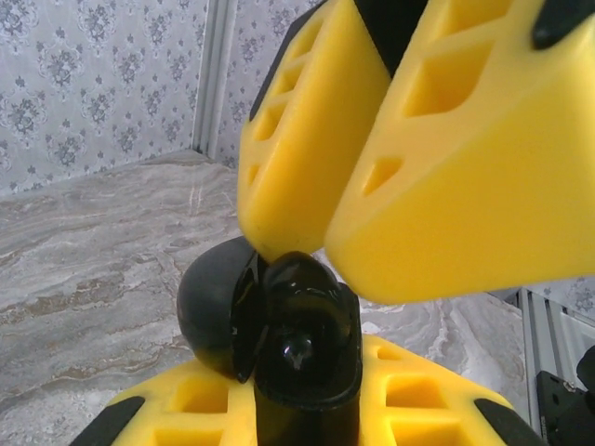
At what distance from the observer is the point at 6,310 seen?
0.356 meters

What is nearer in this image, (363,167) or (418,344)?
(363,167)

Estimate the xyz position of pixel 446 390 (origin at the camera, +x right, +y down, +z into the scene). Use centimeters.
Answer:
(2.6, 3.0, 6.5)

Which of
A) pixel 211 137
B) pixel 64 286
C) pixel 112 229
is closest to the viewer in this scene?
pixel 64 286

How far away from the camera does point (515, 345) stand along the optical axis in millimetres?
514

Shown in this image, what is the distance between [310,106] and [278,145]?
12mm

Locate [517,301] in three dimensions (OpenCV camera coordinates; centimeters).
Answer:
(38.4, 13.9, 64.5)

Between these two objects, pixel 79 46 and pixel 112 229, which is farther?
pixel 79 46

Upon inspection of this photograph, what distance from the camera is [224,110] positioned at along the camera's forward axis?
822 millimetres

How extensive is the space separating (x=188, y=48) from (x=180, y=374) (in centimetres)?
77.7

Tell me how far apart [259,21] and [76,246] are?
0.537 metres

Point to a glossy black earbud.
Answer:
(297,288)

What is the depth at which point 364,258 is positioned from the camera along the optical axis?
5.1 cm

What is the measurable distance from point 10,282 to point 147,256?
0.467 ft

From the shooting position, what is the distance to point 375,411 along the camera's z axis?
6.0cm

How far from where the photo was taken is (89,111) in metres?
0.591

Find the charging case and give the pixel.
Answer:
(307, 372)

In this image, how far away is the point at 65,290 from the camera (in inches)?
15.55

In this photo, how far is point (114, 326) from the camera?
1.221 ft
